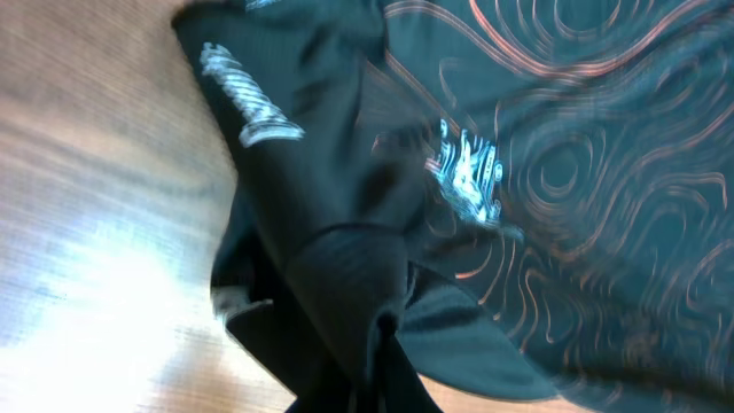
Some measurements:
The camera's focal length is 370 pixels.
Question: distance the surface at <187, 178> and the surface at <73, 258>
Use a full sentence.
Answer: The surface at <73, 258> lies at a distance from the surface at <187, 178> of about 6 cm.

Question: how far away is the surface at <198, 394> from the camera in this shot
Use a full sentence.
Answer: Along the camera's viewing axis, the surface at <198, 394> is 22 cm out.

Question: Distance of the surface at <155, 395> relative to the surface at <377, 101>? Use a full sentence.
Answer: Taking depth into account, the surface at <377, 101> and the surface at <155, 395> are 21 cm apart.

